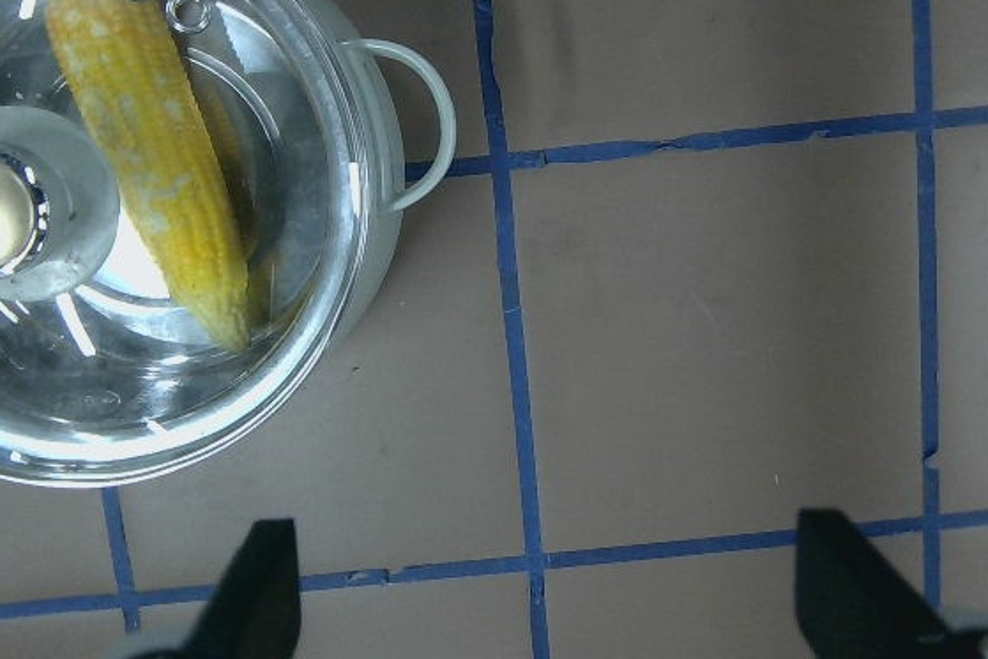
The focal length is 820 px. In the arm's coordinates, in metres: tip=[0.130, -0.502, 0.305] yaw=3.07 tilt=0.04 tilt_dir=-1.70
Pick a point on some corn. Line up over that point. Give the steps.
Corn: at (114, 48)
Going straight down, the gripper lands at: (503, 299)
Offset right in the picture ≈ -0.167 m
Offset up in the picture ≈ 0.128 m
Picture right, in the arm's axes = (cos(yaw), sin(yaw)) = (cos(3.07), sin(3.07)) = (-0.997, 0.072)
Picture up, in the arm's axes = (-sin(yaw), cos(yaw)) = (-0.072, -0.997)
Move = offset right · picture right + offset up · picture up = -0.167 · (-0.997, 0.072) + 0.128 · (-0.072, -0.997) = (0.157, -0.140) m
Goal = tip + move = (0.130, -0.502) + (0.157, -0.140) = (0.287, -0.642) m
Length of the move = √(0.157² + (-0.140)²) = 0.210 m
Lined up to begin with (within 0.02 m)? 0.210 ≥ 0.02, so no
